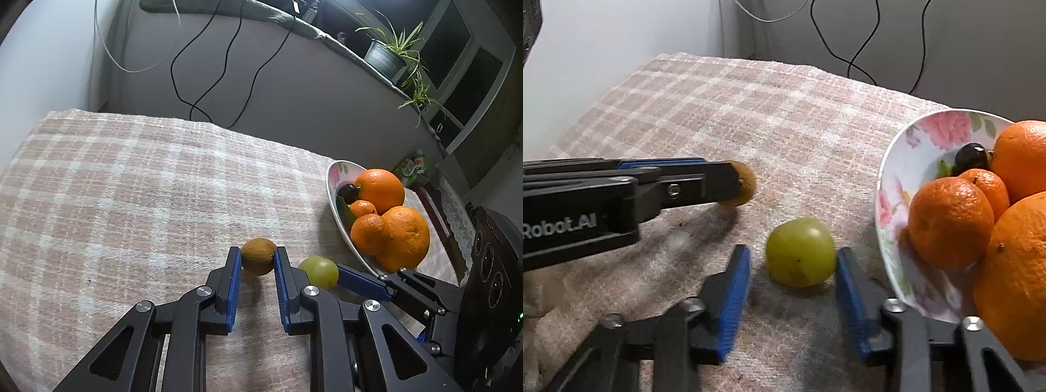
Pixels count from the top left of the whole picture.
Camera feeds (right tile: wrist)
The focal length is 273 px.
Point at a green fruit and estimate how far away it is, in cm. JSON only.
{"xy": [800, 252], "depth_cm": 11.1}
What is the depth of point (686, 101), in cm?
24.1
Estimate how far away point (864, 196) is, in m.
0.161
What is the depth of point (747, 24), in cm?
53.2
